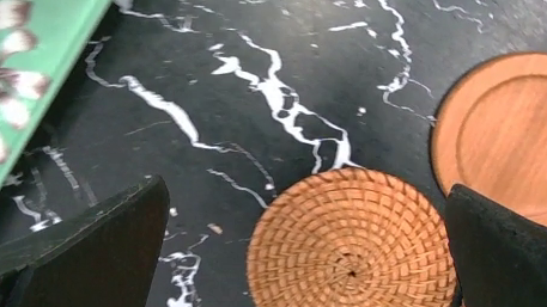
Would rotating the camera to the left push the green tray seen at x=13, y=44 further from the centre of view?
no
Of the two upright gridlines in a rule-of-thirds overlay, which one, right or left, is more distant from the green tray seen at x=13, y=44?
right
